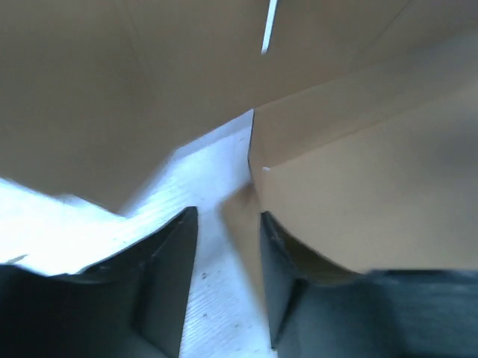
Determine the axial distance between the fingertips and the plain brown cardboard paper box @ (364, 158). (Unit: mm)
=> 104 mm.
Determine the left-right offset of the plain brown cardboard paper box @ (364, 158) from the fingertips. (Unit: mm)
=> 117 mm to the right.
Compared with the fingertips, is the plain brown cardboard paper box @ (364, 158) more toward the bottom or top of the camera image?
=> Top.
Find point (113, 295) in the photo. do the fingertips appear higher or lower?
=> Higher.
